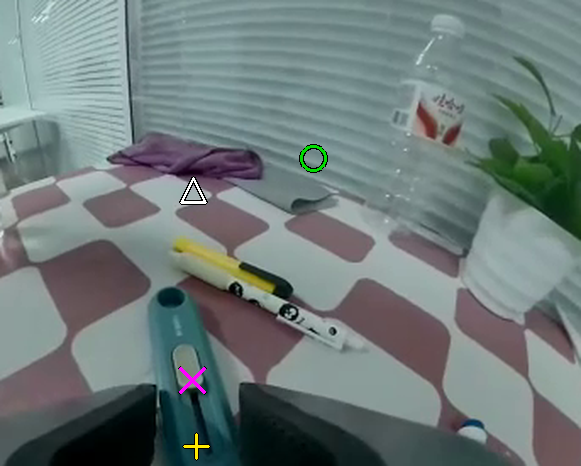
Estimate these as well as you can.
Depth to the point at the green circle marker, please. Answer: about 42.0 centimeters
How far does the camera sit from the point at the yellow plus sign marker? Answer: about 7.4 centimeters
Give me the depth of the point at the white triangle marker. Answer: about 29.4 centimeters
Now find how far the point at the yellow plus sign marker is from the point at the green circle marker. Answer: about 40.5 centimeters
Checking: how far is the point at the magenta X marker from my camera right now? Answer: about 9.6 centimeters
